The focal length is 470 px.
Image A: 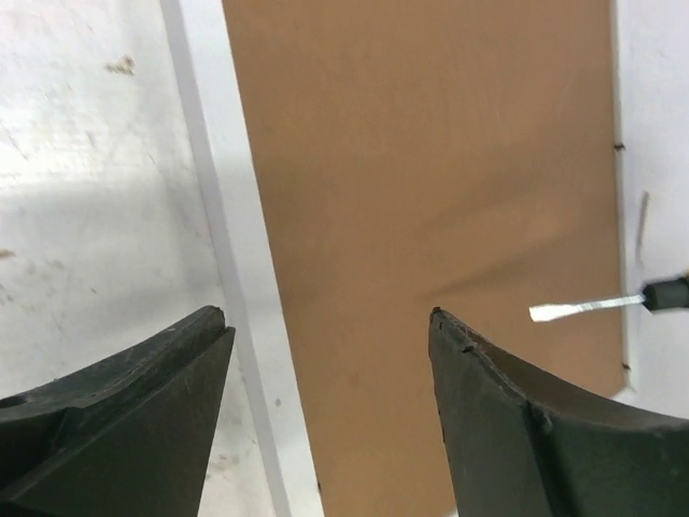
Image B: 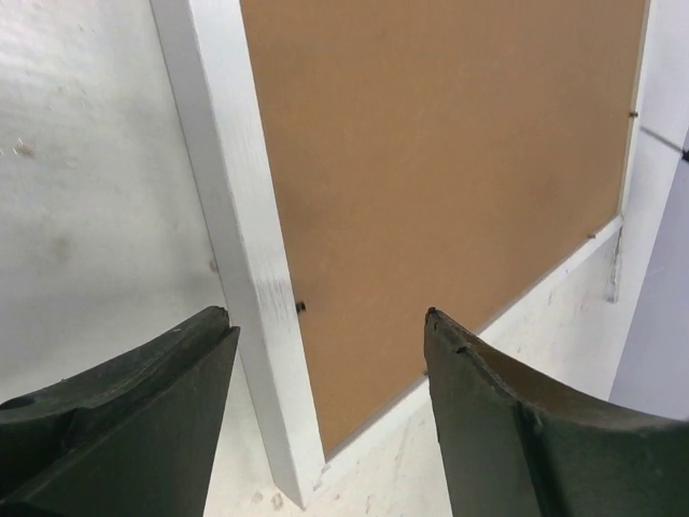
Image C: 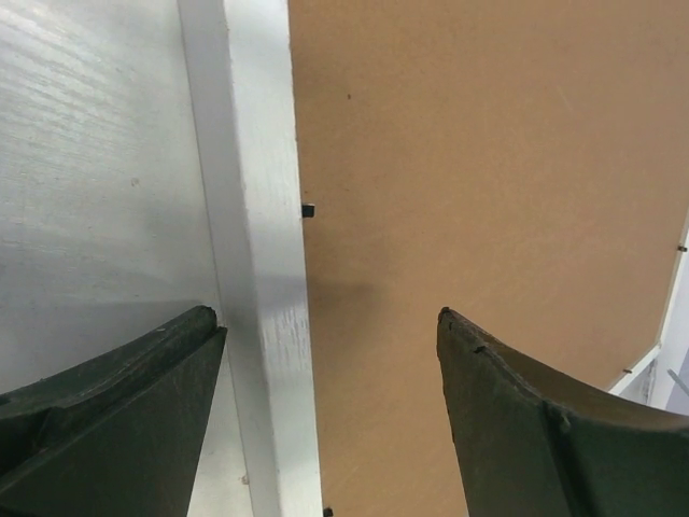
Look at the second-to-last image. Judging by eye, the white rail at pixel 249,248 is 175 millimetres from the camera.
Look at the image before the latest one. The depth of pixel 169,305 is 182 millimetres.
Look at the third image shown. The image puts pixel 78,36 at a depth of 110 millimetres.
